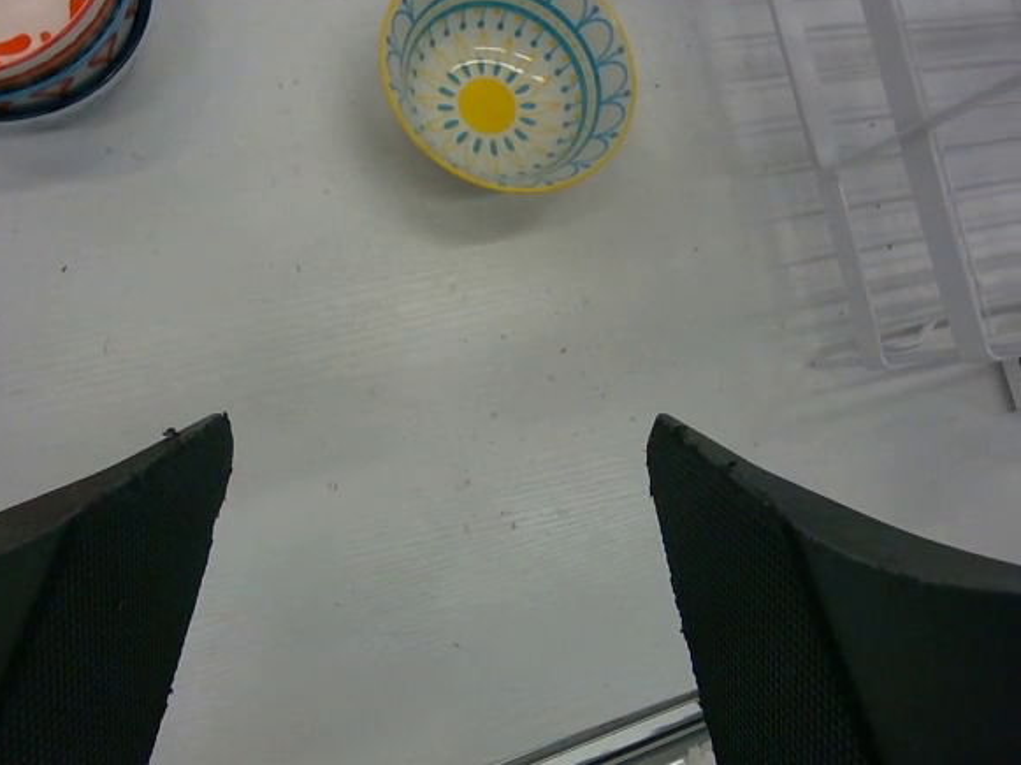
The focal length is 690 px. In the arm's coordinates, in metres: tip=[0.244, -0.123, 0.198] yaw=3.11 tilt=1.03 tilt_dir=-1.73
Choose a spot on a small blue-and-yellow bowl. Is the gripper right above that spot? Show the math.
Small blue-and-yellow bowl: at (506, 62)
Spot straight below the gripper: (362, 467)
Error right in the picture ~ 0.065 m
Error up in the picture ~ 0.206 m
Picture right, in the arm's axes = (cos(yaw), sin(yaw)) = (cos(3.11), sin(3.11)) = (-1.000, 0.032)
Picture up, in the arm's axes = (-sin(yaw), cos(yaw)) = (-0.032, -1.000)
Move = error right * picture right + error up * picture up = 0.065 * (-1.000, 0.032) + 0.206 * (-0.032, -1.000) = (-0.072, -0.204) m
Goal = tip + move = (0.244, -0.123) + (-0.072, -0.204) = (0.172, -0.327) m
Distance to move = sqrt((-0.072)**2 + (-0.204)**2) = 0.216 m
Lined up (within 0.02 m)? 0.216 >= 0.02, so no
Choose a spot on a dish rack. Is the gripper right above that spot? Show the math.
Dish rack: at (893, 13)
Spot straight below the gripper: (362, 467)
Error right in the picture ~ 0.215 m
Error up in the picture ~ 0.198 m
Picture right, in the arm's axes = (cos(yaw), sin(yaw)) = (cos(3.11), sin(3.11)) = (-1.000, 0.032)
Picture up, in the arm's axes = (-sin(yaw), cos(yaw)) = (-0.032, -1.000)
Move = error right * picture right + error up * picture up = 0.215 * (-1.000, 0.032) + 0.198 * (-0.032, -1.000) = (-0.221, -0.191) m
Goal = tip + move = (0.244, -0.123) + (-0.221, -0.191) = (0.023, -0.314) m
Distance to move = sqrt((-0.221)**2 + (-0.191)**2) = 0.292 m
Lined up (within 0.02 m)? 0.292 >= 0.02, so no
